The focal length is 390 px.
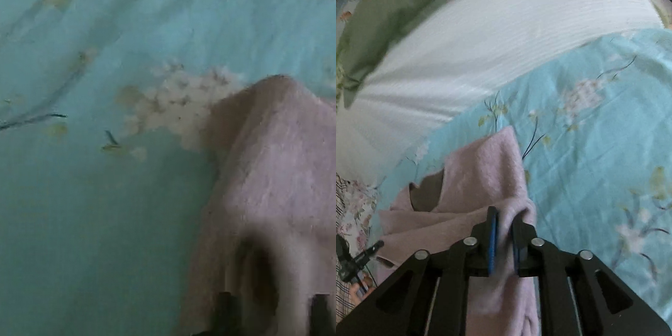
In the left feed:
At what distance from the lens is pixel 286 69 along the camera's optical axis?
230 millimetres

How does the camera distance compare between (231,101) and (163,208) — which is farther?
(231,101)

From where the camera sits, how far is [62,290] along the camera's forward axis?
0.138 meters

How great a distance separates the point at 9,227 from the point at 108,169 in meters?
0.051

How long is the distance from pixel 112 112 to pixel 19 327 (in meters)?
0.111

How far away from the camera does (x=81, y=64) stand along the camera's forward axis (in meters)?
0.215

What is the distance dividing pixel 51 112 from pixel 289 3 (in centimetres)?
19.7

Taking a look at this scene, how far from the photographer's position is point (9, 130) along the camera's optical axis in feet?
0.602

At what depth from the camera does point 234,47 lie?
0.777 feet

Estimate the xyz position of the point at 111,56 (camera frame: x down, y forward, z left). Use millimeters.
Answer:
(-64, 220, 35)

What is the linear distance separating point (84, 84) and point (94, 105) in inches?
0.66

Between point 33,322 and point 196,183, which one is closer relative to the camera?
point 33,322

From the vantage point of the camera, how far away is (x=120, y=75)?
8.34 inches

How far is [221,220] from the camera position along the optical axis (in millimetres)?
131

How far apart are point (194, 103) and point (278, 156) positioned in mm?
73

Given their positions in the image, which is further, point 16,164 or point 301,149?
point 16,164

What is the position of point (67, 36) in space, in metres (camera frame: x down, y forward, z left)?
(-0.080, 0.228, 0.066)

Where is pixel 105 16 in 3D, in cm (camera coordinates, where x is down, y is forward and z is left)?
(-9.8, 24.2, 4.5)

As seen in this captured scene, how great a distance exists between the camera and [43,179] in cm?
16.8

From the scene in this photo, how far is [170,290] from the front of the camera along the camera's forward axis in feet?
0.466

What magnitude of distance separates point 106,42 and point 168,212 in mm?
120

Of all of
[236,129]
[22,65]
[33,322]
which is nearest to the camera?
[33,322]

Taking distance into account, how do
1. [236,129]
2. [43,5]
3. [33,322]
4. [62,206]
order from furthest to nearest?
1. [43,5]
2. [236,129]
3. [62,206]
4. [33,322]
